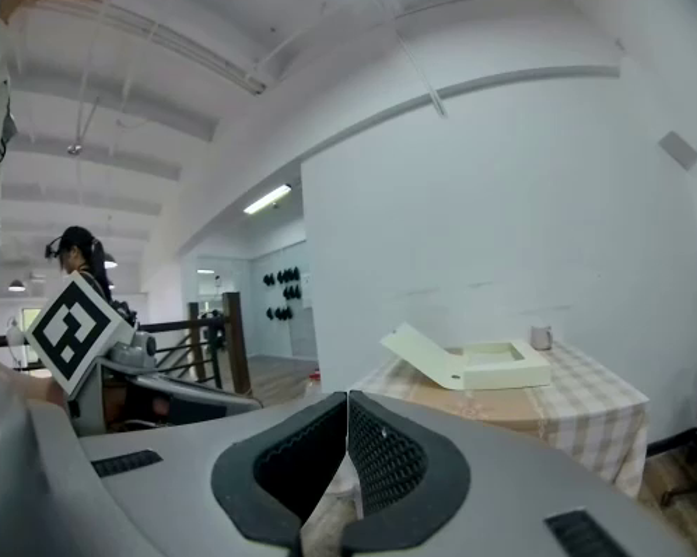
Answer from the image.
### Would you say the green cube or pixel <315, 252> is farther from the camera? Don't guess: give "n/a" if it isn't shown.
n/a

### The small cup and pixel <221, 322>: which of them is farther from the lens? Don't guess: give "n/a" if it isn't shown.
Pixel <221, 322> is further.

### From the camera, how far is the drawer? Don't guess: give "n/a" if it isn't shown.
n/a

